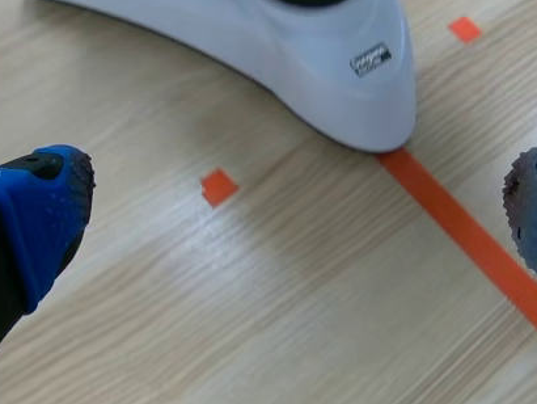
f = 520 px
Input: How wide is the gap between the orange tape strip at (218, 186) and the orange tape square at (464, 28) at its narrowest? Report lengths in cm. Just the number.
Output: 20
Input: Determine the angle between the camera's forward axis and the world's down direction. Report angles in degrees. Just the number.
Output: 24
